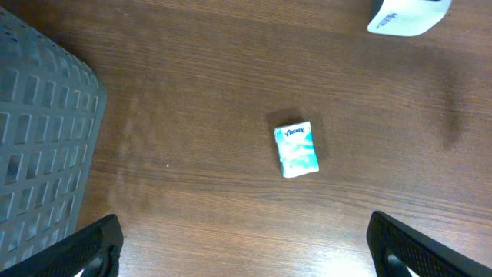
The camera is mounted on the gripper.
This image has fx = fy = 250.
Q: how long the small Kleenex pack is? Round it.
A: approximately 7 cm
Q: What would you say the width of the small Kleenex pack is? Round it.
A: approximately 5 cm
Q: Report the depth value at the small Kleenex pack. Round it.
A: approximately 36 cm
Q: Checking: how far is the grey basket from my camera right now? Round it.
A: approximately 24 cm
